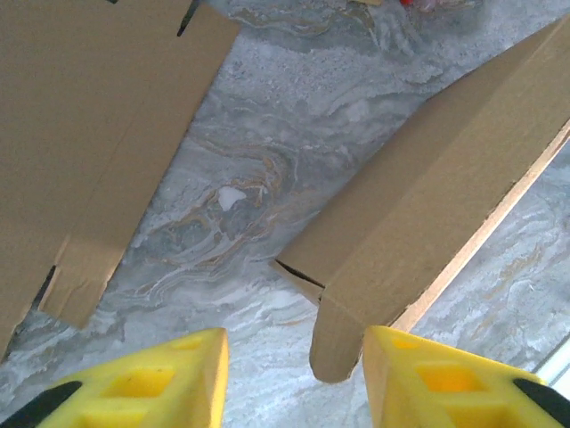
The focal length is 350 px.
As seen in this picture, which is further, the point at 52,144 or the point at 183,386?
the point at 52,144

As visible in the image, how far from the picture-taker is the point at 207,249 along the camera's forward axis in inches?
10.87

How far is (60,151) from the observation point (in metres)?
0.252

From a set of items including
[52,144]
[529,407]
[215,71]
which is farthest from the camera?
[215,71]

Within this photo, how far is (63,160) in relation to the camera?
0.252 m

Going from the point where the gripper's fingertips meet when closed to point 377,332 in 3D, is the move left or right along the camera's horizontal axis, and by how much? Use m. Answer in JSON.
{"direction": "right", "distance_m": 0.020}

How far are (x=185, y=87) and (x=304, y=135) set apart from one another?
10.2 cm

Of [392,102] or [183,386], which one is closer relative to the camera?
[183,386]

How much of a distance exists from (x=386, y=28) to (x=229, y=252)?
0.243 m

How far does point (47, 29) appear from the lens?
0.834 feet

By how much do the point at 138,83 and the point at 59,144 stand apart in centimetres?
7.3

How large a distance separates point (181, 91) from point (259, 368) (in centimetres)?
22.8

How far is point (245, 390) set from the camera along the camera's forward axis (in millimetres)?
275

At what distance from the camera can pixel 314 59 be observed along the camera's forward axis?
30.0cm

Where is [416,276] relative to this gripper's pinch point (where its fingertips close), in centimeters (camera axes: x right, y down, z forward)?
(4.9, -1.0, 4.6)

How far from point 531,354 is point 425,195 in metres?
0.267

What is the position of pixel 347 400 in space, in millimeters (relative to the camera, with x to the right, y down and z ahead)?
(49, 155, 289)

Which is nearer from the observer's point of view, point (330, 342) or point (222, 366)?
point (222, 366)

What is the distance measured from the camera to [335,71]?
0.993ft

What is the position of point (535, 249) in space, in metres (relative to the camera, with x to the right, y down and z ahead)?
(0.233, 0.033, 0.327)

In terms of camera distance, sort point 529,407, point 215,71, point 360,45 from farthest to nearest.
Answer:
point 360,45
point 215,71
point 529,407

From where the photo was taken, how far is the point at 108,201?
259 mm

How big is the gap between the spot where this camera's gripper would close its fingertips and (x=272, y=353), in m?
0.203

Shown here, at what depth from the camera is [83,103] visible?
0.840 ft

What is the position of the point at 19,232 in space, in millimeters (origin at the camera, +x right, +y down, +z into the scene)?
(-193, 13, 246)

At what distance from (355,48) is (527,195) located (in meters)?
0.213

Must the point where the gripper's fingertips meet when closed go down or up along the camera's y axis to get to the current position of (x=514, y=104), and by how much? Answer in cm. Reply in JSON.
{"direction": "up", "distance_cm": 8.6}
